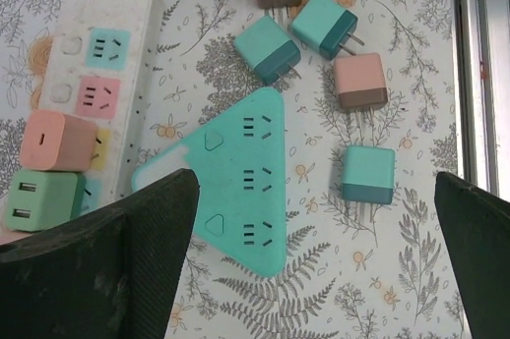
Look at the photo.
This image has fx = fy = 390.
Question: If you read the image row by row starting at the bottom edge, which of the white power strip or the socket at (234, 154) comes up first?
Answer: The socket

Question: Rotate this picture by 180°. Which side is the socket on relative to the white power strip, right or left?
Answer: Left

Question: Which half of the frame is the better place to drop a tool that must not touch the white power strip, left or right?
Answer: Right

